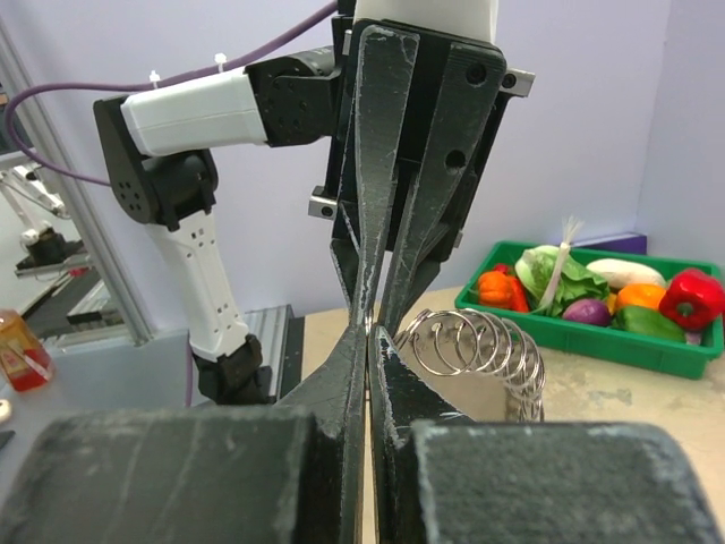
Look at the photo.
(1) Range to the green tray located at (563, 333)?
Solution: 67.2 centimeters
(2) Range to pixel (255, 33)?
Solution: 67.5 centimeters
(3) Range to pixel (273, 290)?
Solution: 92.3 centimeters
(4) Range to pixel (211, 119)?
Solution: 35.3 centimeters
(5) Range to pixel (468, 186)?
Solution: 19.9 centimeters
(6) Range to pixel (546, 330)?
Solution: 68.4 centimeters
